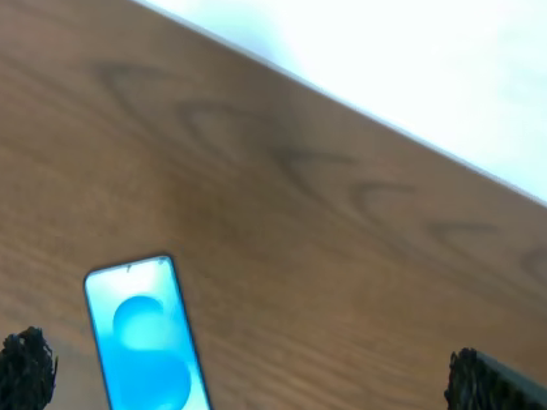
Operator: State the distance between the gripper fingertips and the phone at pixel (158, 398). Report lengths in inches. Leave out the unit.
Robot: 10.8
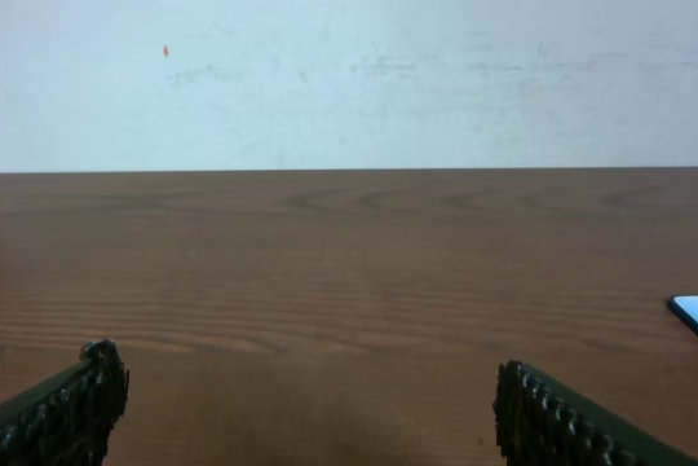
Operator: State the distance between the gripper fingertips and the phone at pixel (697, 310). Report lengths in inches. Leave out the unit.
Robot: 15.9
